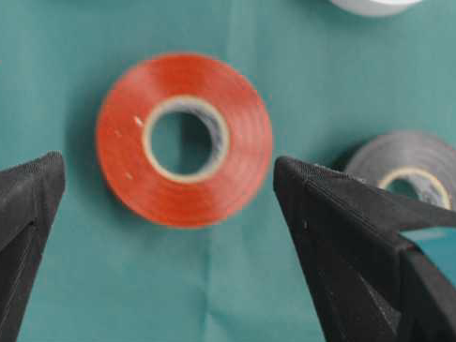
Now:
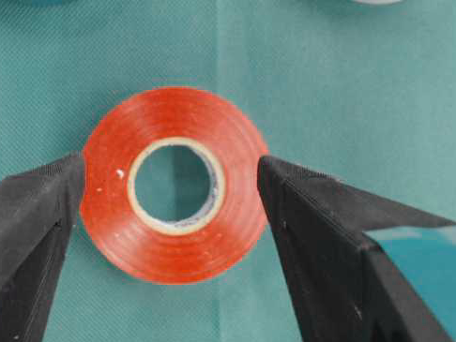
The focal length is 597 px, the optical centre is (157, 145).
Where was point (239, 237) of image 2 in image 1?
[238, 191]
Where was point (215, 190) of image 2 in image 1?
[220, 147]
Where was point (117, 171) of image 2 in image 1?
[136, 119]
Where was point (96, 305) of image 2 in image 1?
[98, 249]
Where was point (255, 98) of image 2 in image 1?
[259, 82]
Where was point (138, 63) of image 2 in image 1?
[160, 37]
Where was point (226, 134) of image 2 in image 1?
[234, 100]
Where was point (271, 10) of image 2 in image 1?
[278, 10]
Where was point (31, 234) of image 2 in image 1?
on the gripper
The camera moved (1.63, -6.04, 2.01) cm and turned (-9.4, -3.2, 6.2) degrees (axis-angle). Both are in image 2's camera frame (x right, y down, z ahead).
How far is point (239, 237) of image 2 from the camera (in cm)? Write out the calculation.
In image 1: (238, 191)
Lens distortion: small
Corrected for the turn = (238, 191) rotated by (9.4, 3.2, -6.2) degrees = (272, 82)
Parallax in y = 82 - 237 = -155 px
Pixels from centre = 82 - 145 = -63 px
Depth = (focal length · move down - pixels from centre · move ahead) / parallax = (597 · (-6.04) - (-63) · 2.01) / (-155) = (-3605.88 - (-126.63)) / (-155) = -3479.25 / (-155) = 22.4 cm
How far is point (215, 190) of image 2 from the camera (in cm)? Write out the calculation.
In image 1: (220, 147)
Lens distortion: small
Corrected for the turn = (220, 147) rotated by (9.4, 3.2, -6.2) degrees = (250, 39)
Parallax in y = 39 - 190 = -151 px
Pixels from centre = 39 - 145 = -106 px
Depth = (focal length · move down - pixels from centre · move ahead) / parallax = (597 · (-6.04) - (-106) · 2.01) / (-151) = (-3605.88 - (-213.06)) / (-151) = -3392.82 / (-151) = 22.5 cm
